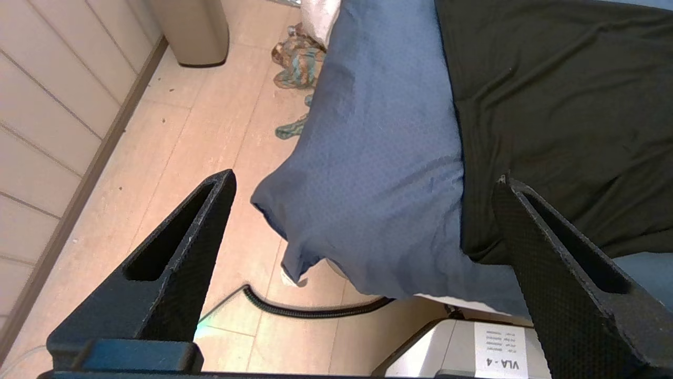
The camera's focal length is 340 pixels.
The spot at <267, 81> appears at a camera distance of 1.38 m.
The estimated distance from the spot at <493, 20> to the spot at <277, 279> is 0.91 m.
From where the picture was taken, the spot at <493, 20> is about 0.53 m away.
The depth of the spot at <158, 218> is 1.15 m.
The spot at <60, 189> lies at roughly 1.08 m from the camera.
